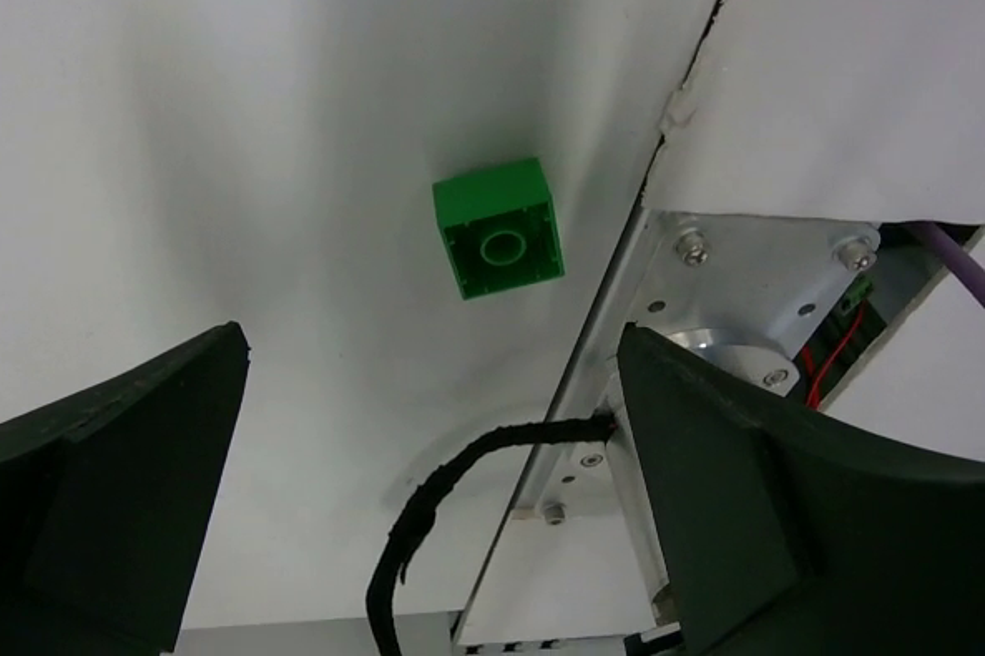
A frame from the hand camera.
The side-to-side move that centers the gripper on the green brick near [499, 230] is 0.7 inches to the right.
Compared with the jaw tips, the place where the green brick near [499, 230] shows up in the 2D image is higher.
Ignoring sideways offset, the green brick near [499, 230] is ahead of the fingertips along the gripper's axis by 1.6 inches.
